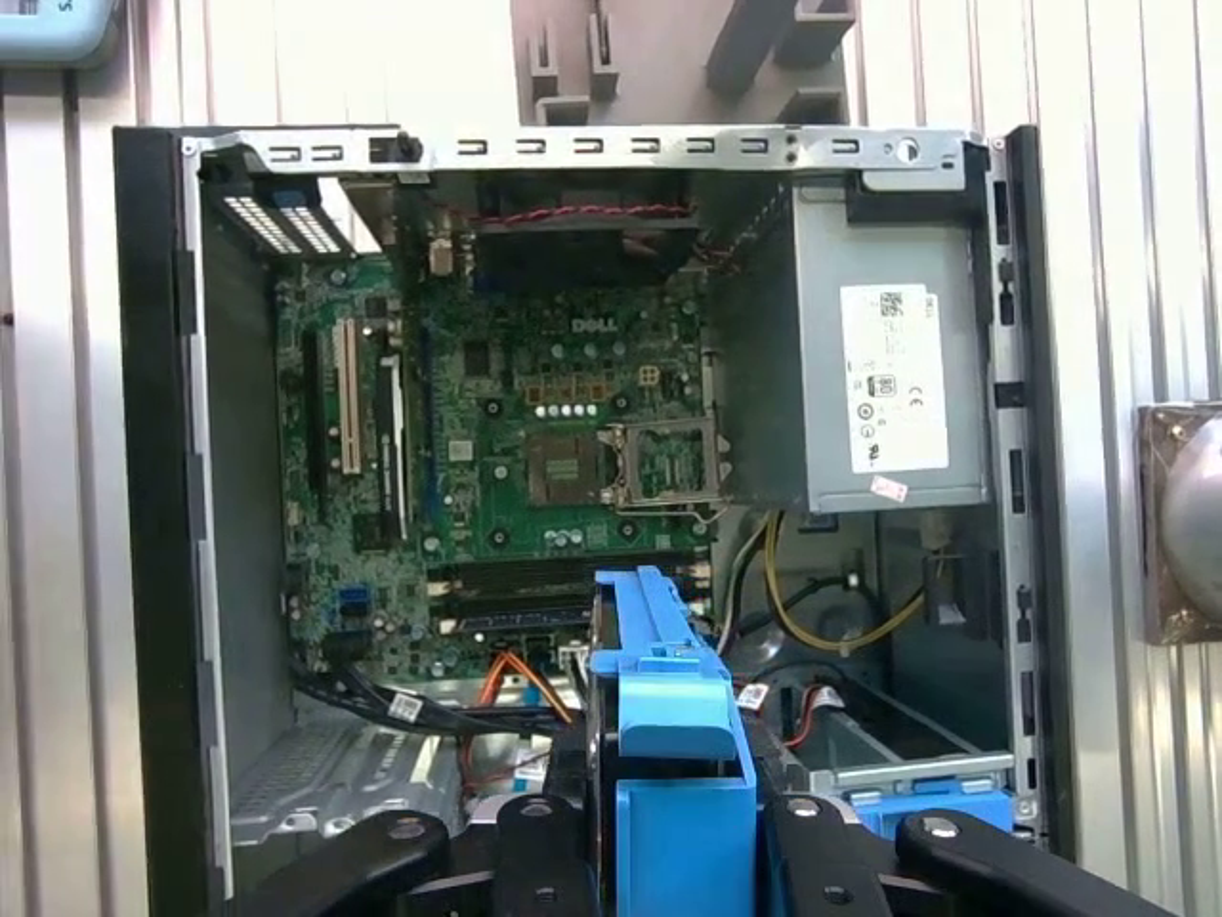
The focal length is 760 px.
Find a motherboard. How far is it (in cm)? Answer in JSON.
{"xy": [489, 447], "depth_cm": 43.9}
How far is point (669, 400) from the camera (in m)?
0.449
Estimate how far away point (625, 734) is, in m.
0.114
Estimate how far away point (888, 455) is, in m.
0.315
